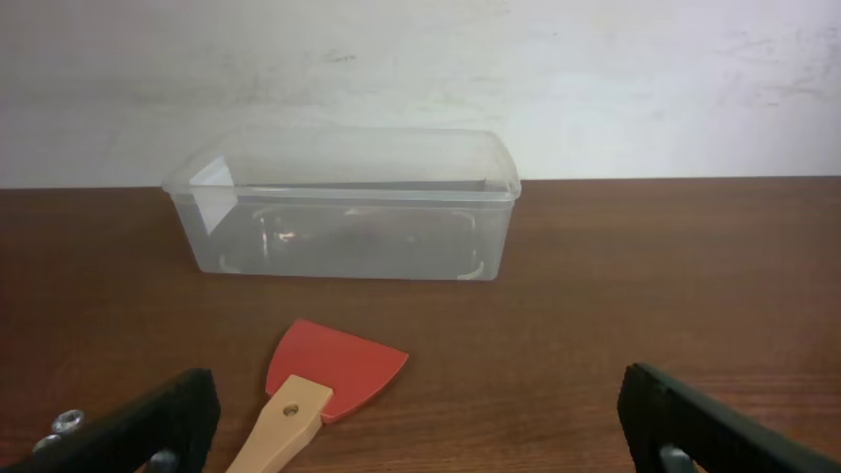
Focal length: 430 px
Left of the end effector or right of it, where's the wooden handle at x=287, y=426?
Left.
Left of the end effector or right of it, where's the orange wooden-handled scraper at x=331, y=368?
Left.
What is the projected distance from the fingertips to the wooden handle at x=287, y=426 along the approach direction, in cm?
The wooden handle at x=287, y=426 is 11.0 cm ahead.
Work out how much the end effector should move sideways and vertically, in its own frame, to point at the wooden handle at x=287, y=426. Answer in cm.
Move 8.1 cm to the left and 14.4 cm down.
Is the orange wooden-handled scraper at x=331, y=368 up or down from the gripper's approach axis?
It's down in the gripper's frame.
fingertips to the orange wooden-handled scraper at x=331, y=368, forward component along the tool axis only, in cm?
Roughly 15.8 cm ahead of the tips.
